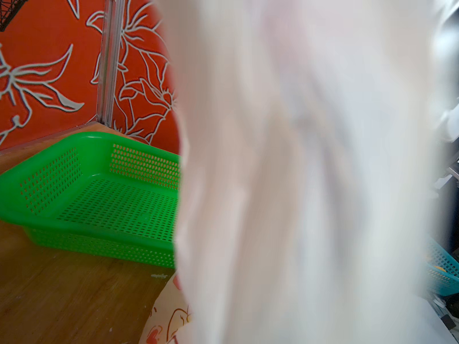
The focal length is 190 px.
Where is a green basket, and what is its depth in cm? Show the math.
Pixel: (91, 196)
Opposite edges: (76, 251), (96, 132)
Size in the image = sqrt((96 - 76)^2 + (251 - 132)^2) = 121 px
Physical size: about 24.3 cm
Distance from the camera = focal length * physical size / size in the image = 190 * 24.3 / 121 = 38.2 cm
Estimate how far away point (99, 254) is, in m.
0.323
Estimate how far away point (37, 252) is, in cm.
30.2
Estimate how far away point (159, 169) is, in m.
0.498
